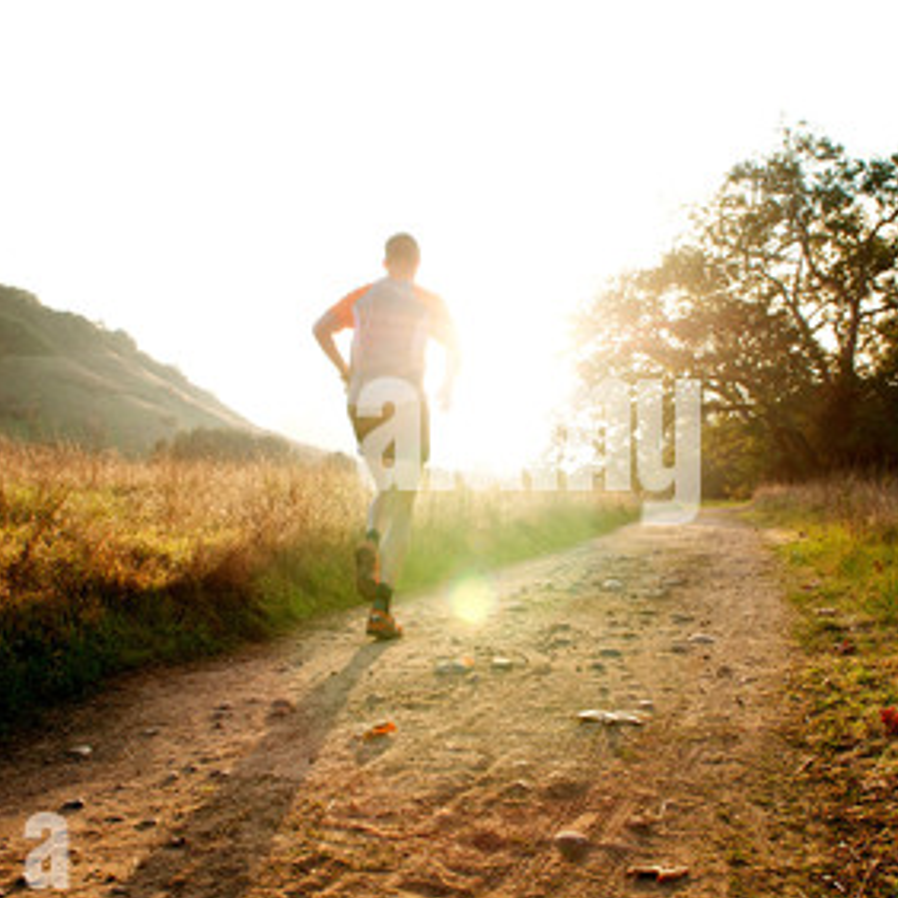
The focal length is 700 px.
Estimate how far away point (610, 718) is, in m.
3.058
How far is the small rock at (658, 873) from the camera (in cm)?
183.5
